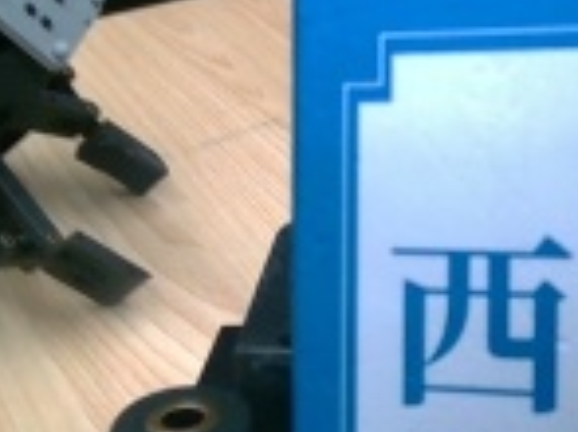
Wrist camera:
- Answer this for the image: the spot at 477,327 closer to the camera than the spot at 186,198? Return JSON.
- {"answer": true}
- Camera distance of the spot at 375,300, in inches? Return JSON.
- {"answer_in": 2.7}
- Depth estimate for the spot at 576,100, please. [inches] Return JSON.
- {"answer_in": 2.4}
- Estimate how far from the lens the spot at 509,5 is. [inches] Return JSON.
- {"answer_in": 2.5}
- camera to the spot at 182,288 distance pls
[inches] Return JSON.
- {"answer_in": 16.0}
